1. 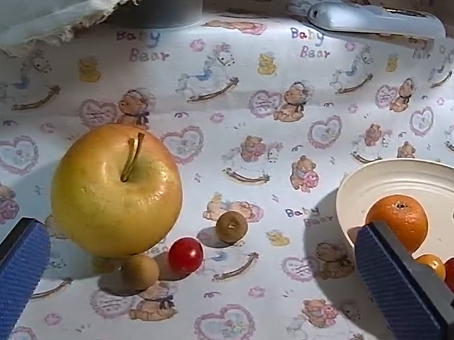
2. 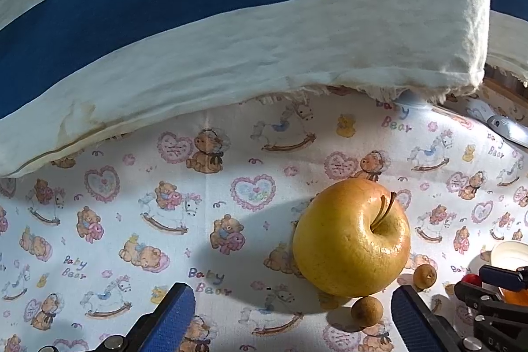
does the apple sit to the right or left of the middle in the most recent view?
right

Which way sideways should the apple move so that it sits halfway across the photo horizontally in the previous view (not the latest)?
right

